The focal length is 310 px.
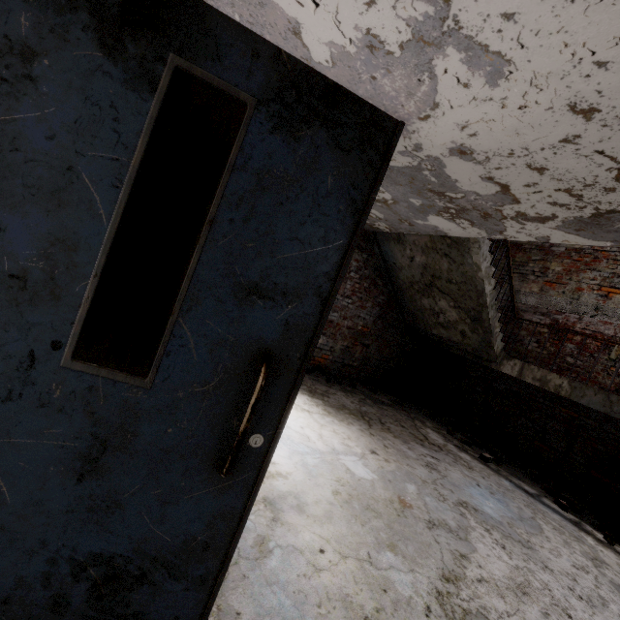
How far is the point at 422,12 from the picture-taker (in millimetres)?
1714

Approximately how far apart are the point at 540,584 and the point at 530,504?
191cm

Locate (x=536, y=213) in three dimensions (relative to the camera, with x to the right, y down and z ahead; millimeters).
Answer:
(2411, -1028, 3305)

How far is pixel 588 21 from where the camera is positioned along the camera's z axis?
146cm

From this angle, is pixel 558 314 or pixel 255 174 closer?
pixel 255 174

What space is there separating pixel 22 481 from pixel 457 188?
3.98 m

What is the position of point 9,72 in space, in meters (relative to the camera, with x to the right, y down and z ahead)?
(-0.76, -0.60, 0.78)

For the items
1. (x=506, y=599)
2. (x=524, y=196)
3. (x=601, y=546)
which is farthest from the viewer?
(x=601, y=546)

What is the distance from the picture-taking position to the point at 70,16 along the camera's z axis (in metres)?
0.79

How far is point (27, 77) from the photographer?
0.79 m

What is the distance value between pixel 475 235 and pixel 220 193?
15.0ft

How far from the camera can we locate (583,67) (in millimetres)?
1671

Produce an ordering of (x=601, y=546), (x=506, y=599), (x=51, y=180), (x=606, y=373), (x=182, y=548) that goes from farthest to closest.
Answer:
1. (x=606, y=373)
2. (x=601, y=546)
3. (x=506, y=599)
4. (x=182, y=548)
5. (x=51, y=180)

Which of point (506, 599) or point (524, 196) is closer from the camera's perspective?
point (506, 599)

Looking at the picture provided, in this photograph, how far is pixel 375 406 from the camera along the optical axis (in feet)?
19.2

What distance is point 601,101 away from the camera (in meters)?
1.82

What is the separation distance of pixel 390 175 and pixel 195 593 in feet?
13.0

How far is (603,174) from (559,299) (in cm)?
574

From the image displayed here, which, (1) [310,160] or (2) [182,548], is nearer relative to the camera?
(1) [310,160]

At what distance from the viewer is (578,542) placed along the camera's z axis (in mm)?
3559

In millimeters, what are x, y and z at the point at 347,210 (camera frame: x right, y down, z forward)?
(124, -330, 1031)

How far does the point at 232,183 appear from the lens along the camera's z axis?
3.08 ft

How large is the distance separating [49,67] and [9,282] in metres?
0.57
